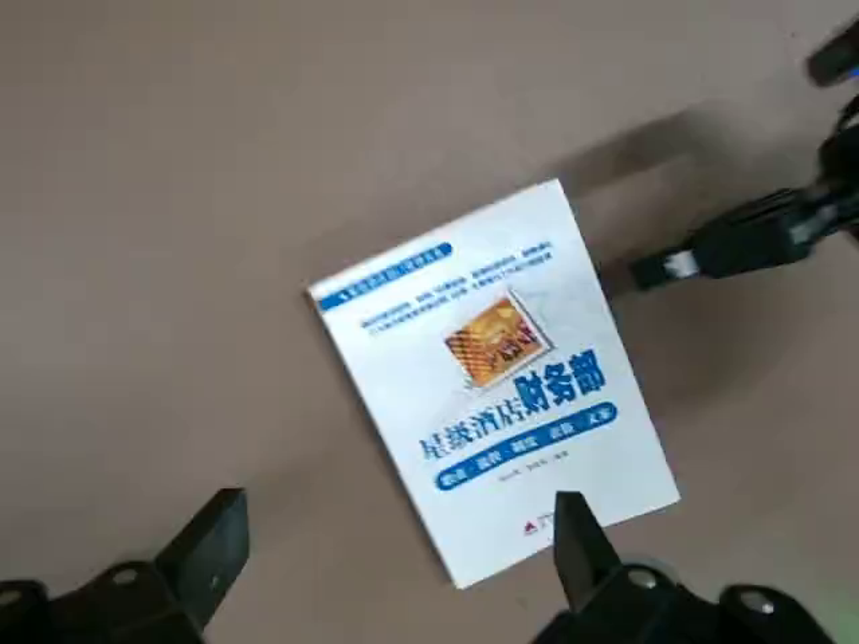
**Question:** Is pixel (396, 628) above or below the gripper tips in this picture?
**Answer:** below

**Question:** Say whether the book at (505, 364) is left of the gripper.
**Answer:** nope

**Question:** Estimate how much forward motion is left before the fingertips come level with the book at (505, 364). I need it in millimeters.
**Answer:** 196 millimeters

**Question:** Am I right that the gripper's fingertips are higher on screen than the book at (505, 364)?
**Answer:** nope

